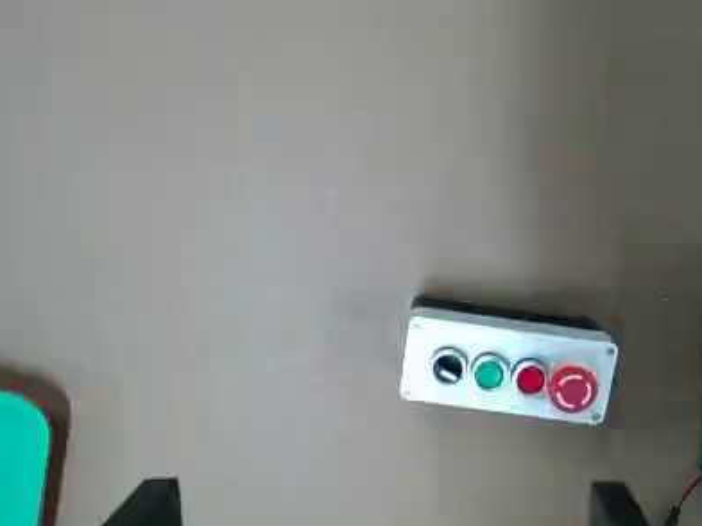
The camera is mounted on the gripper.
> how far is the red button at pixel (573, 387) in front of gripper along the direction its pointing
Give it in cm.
Around 38.1 cm
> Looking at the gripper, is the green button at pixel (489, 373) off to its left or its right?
Right
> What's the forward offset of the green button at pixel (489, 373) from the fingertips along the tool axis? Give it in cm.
Around 39.1 cm
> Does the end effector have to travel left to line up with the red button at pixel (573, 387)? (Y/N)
N
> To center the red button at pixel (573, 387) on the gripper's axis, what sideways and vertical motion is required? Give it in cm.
11.6 cm right, then 9.2 cm down
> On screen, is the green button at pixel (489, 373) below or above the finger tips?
Above
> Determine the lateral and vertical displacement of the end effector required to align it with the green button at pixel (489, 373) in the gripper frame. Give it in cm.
5.1 cm right, then 8.3 cm down
